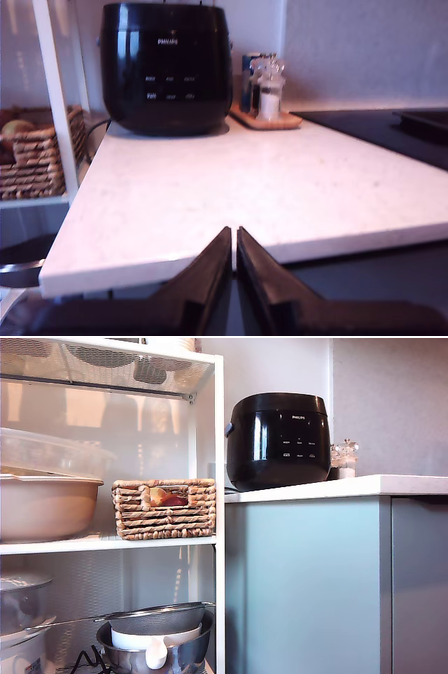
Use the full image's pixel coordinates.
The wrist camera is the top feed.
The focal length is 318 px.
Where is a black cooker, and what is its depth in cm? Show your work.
Pixel: (166, 66)
Opposite edges: (101, 69), (232, 69)
Size in the image = 232 - 101 = 131 px
Physical size: about 22.0 cm
Distance from the camera = focal length * physical size / size in the image = 318 * 22.0 / 131 = 53.4 cm
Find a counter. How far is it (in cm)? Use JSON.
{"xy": [231, 189], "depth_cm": 34.7}
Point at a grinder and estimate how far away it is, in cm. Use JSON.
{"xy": [269, 87], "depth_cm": 64.6}
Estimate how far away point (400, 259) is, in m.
0.28
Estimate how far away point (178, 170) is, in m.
0.41
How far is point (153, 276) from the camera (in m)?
0.23
